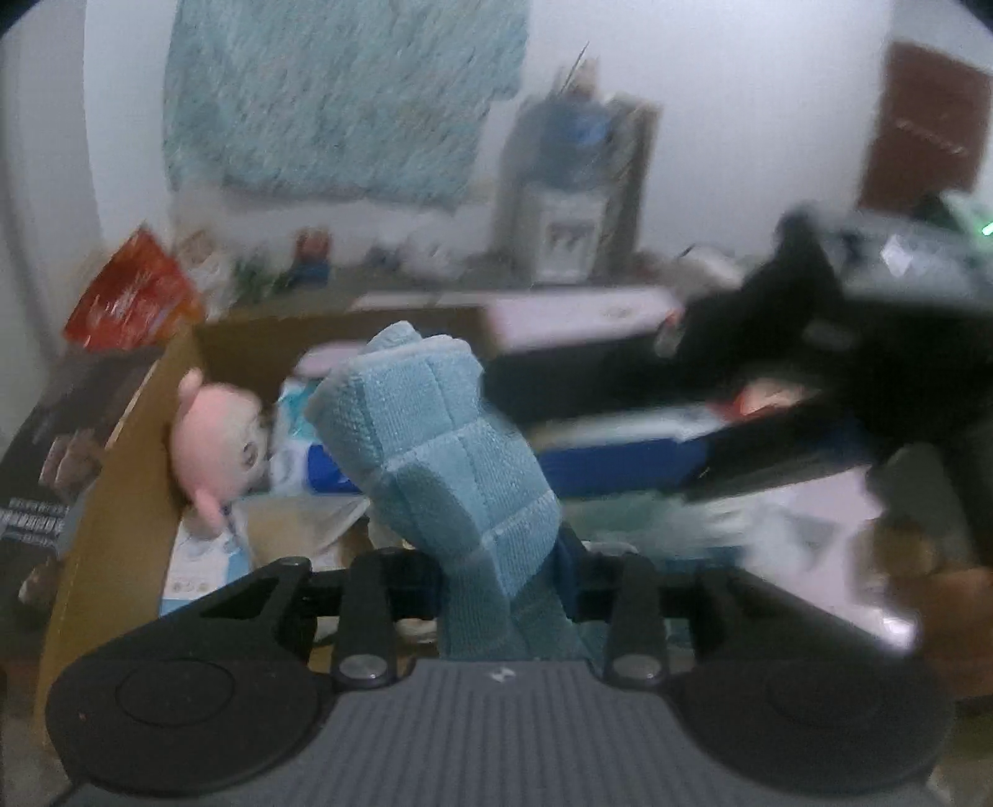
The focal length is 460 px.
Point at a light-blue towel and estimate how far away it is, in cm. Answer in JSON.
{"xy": [446, 472], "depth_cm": 10.1}
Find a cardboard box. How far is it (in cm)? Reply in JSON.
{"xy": [118, 559], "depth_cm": 18.9}
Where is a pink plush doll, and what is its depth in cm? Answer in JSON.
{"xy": [218, 441], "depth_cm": 28.1}
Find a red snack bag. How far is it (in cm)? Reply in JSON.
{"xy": [139, 298], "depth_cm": 97.4}
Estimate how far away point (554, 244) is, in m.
1.616
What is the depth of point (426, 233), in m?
1.670
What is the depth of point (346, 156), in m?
1.380
